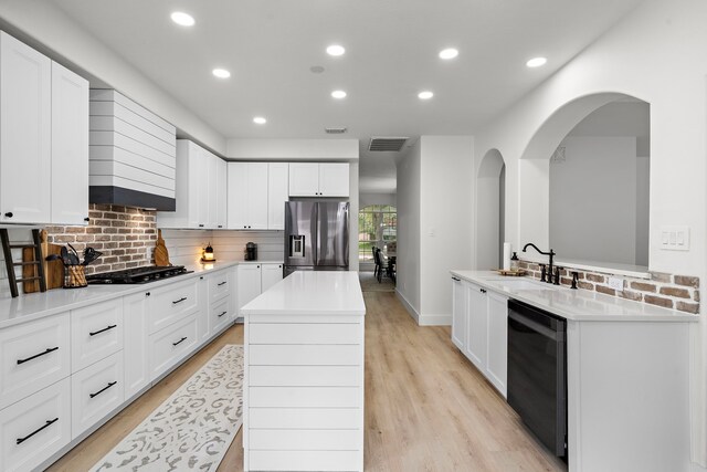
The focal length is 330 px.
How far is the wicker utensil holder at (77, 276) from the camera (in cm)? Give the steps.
Edges: (76, 265), (76, 288)
Actual size ≈ 16.4 cm
Size in the image = 288 − 265 = 23 px
Depth = focal length × actual size ÷ size in the image = 330 × 16.4 ÷ 23 = 235.3 cm
